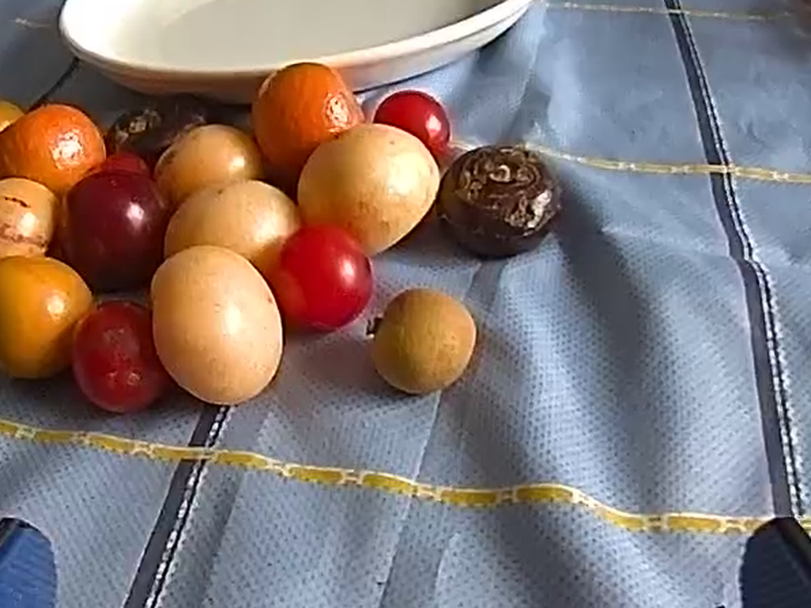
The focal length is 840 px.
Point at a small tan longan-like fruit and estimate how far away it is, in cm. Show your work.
Position in the image: (423, 339)
Opposite edges: (400, 392), (445, 292)
Size in pixels = √((445 − 400)² + (392 − 292)²) = 110 px
Physical size ≈ 3.0 cm
Depth = focal length × physical size / size in pixels = 840 × 3.0 / 110 = 22.9 cm
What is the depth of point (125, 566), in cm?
20.0
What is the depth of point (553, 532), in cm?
19.9
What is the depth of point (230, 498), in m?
0.215
